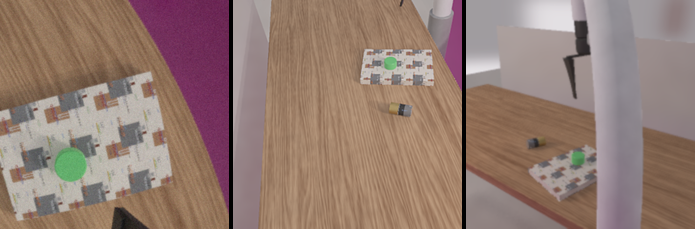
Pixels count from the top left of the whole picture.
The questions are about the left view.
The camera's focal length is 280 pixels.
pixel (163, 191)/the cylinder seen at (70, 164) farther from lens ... Pixel (163, 191).
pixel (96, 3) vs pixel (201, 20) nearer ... Pixel (96, 3).
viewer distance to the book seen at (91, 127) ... 35.5 cm.
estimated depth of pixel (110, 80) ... 37.5 cm.
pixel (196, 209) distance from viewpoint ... 41.2 cm.
